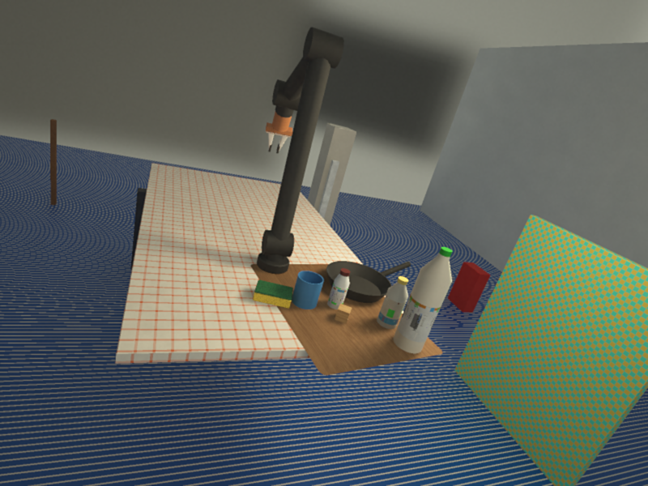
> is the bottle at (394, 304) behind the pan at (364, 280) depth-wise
No
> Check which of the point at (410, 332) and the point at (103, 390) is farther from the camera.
The point at (103, 390)
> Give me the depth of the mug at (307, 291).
113 cm
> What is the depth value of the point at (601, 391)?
167 cm
